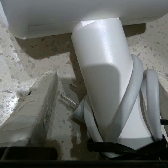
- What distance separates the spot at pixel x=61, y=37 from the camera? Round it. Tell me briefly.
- Close to 17 cm.
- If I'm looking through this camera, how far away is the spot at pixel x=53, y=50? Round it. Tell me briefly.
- Approximately 16 cm.
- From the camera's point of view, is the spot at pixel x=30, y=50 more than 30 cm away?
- nope
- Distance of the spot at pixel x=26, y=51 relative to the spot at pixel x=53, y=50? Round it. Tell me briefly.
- Best guess: 3 cm.
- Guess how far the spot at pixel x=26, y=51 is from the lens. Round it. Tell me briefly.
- It's 15 cm away.
